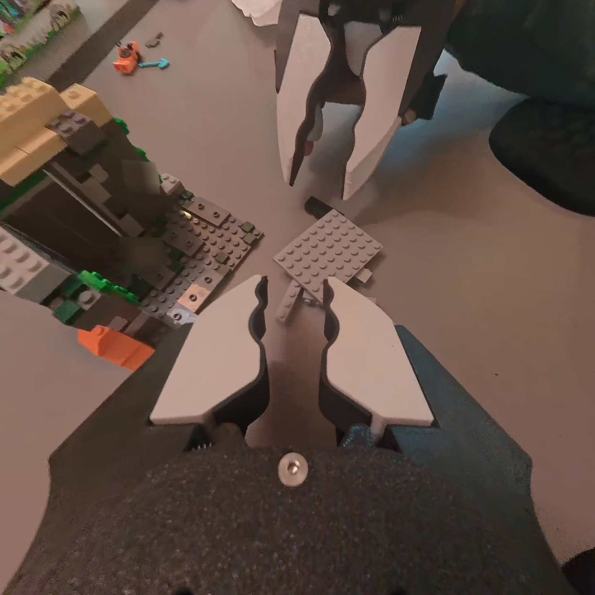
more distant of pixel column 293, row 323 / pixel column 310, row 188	pixel column 310, row 188
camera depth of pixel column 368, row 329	3.6 inches
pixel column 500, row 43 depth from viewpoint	7.2 inches
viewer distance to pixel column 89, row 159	5.7 inches
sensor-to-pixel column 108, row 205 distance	6.5 inches
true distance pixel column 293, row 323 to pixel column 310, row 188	4.8 inches
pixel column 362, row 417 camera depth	2.6 inches
